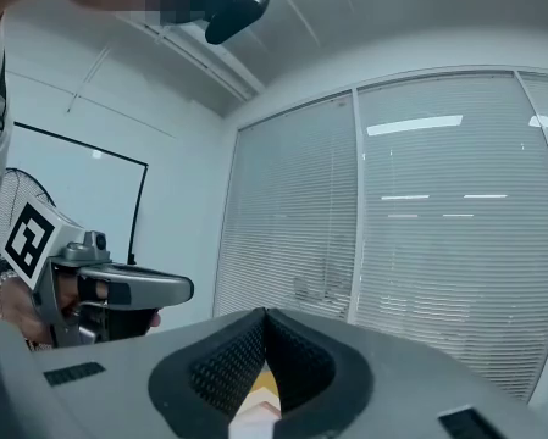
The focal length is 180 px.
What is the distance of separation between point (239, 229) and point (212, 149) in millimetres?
955

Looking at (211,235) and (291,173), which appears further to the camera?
(211,235)

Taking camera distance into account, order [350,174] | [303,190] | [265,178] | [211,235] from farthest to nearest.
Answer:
1. [211,235]
2. [265,178]
3. [303,190]
4. [350,174]

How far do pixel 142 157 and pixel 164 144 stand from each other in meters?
0.246

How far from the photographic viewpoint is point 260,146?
1.538 meters

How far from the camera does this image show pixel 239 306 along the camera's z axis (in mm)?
1391

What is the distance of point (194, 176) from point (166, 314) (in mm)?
1282

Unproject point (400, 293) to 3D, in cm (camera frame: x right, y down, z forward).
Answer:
(67.2, 39.1, 84.1)

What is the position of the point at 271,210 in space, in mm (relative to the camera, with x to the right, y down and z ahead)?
(-18, -68, 1369)

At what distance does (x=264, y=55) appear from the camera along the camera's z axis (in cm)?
171.4

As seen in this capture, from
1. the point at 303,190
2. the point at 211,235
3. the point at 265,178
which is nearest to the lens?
the point at 303,190

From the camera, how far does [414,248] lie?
842 millimetres

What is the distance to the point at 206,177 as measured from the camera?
68.93 inches

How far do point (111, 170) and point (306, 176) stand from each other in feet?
4.485

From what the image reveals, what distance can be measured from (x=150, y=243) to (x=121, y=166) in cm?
63.9

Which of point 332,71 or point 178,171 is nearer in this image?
point 332,71

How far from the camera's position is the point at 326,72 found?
1.261m

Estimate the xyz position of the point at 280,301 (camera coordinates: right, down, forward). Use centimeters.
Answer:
(4.5, 56.7, 121.2)

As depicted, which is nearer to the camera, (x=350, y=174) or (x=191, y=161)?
(x=350, y=174)

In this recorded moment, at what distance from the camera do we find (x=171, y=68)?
1413mm

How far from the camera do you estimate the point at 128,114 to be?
116.3cm

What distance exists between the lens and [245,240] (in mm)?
1458

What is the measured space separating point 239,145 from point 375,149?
3.946 feet
